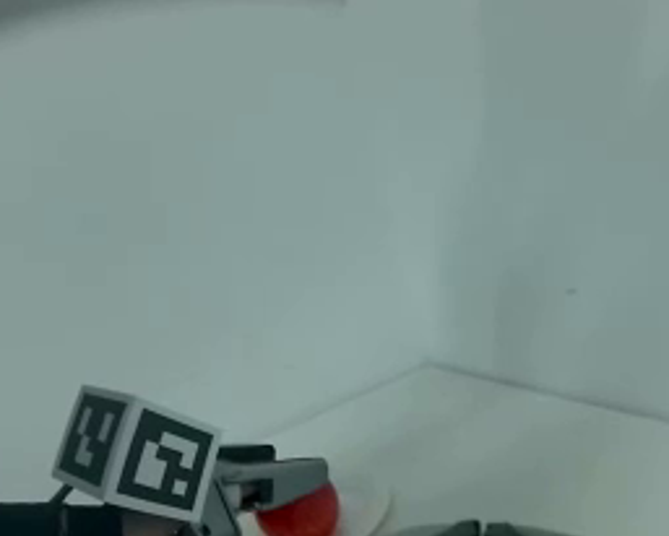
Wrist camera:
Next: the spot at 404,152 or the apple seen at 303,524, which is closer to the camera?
the apple seen at 303,524
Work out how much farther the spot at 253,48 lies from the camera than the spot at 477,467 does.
28.0 centimeters
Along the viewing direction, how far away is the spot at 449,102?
55.4 centimeters
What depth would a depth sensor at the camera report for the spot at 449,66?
53.5 centimeters
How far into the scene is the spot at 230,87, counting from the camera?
68.1 centimeters
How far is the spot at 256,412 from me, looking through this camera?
69.3 centimeters
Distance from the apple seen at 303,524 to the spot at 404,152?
58.6 centimeters
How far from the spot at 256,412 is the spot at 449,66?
63.7 centimeters
